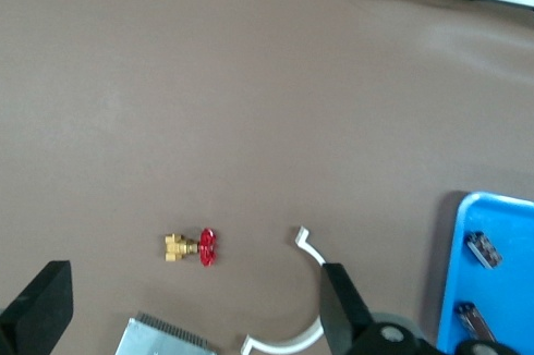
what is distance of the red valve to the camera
0.591 m.
